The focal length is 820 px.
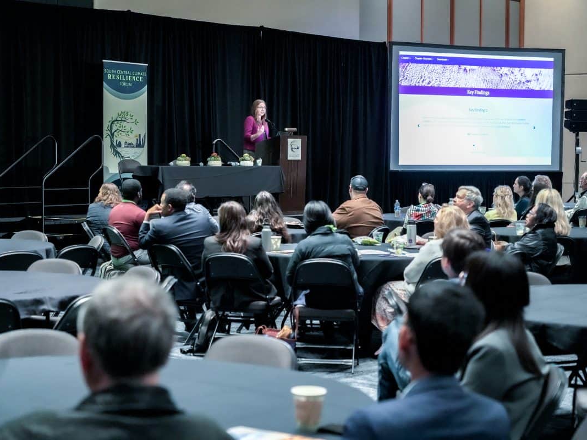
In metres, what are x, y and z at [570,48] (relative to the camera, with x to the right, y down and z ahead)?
(5.36, -3.32, 15.82)

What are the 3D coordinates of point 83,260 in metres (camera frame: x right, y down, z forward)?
(-1.65, 0.32, 6.49)

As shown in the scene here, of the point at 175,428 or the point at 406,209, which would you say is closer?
the point at 175,428

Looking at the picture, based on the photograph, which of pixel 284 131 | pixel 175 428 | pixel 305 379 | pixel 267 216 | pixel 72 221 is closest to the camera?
pixel 175 428

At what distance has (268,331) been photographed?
5287mm

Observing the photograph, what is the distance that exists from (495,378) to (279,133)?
366 inches

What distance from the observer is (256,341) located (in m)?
2.96

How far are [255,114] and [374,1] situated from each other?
4429 millimetres

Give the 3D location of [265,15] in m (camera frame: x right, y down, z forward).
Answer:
(-0.45, -3.33, 13.33)

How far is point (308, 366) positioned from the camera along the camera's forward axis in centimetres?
570

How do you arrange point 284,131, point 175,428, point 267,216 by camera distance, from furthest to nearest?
1. point 284,131
2. point 267,216
3. point 175,428

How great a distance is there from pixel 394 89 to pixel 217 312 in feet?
27.4

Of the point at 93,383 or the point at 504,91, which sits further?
the point at 504,91

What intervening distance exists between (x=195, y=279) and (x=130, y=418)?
16.0ft

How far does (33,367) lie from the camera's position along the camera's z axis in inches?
108

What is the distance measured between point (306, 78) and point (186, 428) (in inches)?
500

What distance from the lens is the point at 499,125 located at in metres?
13.9

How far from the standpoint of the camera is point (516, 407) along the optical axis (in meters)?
2.45

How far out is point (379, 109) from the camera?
48.8ft

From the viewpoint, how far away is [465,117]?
13.8m

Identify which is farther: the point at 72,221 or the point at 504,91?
the point at 504,91

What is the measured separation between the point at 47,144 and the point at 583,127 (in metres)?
8.90

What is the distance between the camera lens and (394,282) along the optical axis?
5896 mm
